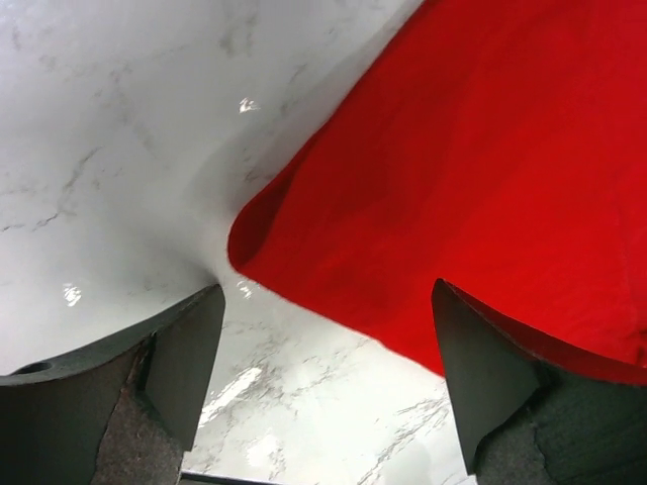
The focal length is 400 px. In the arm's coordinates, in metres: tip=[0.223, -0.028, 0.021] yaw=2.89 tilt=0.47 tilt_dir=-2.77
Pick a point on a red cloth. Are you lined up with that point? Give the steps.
Red cloth: at (479, 164)
Where the gripper would land: (313, 275)
Error right in the picture ≈ 0.074 m
Error up in the picture ≈ 0.034 m
Picture right, in the arm's axes = (cos(yaw), sin(yaw)) = (cos(2.89), sin(2.89)) = (-0.969, 0.249)
Picture up, in the arm's axes = (-sin(yaw), cos(yaw)) = (-0.249, -0.969)
Move = error right × picture right + error up × picture up = 0.074 × (-0.969, 0.249) + 0.034 × (-0.249, -0.969) = (-0.080, -0.015) m
New position = tip + move = (0.223, -0.028) + (-0.080, -0.015) = (0.143, -0.043) m
Length of the move = √((-0.080)² + (-0.015)²) = 0.081 m
Lined up (within 0.02 m)? 0.081 ≥ 0.02, so no
